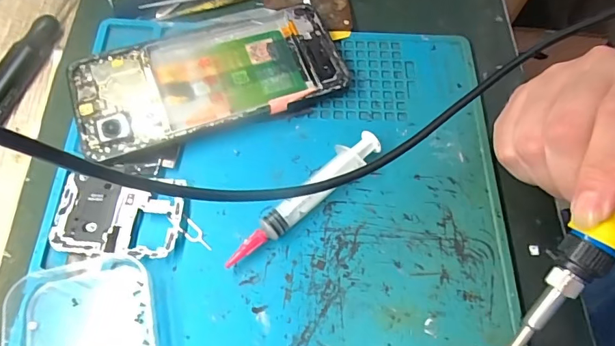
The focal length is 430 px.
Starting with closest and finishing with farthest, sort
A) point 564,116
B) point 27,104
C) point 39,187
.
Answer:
1. point 564,116
2. point 39,187
3. point 27,104

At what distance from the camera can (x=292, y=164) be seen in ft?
0.818

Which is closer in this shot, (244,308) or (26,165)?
(244,308)

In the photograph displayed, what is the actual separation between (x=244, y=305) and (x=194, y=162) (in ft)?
0.281

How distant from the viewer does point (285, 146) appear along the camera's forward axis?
254 mm

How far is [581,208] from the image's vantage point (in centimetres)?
17.1

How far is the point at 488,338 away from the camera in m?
0.212

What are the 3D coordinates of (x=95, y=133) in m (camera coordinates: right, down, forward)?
(-0.118, -0.022, 0.238)

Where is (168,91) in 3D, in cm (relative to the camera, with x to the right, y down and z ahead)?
(-8.4, -4.9, 25.7)

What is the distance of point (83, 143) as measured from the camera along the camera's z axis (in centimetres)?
23.4

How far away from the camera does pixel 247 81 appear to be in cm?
26.2

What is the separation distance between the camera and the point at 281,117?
261 mm

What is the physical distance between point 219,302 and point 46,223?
10.2 cm

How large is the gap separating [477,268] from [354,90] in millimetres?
128

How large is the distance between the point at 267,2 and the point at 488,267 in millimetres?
226

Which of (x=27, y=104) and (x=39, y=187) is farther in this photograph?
(x=27, y=104)

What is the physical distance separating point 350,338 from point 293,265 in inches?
1.81

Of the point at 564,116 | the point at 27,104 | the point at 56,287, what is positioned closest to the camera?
the point at 564,116

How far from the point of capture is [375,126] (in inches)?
10.30

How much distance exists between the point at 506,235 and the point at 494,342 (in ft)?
0.188

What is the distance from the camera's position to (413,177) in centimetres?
24.8

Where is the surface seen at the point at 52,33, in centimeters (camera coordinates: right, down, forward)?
(-16.6, -9.1, 27.8)

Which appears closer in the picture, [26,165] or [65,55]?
[26,165]
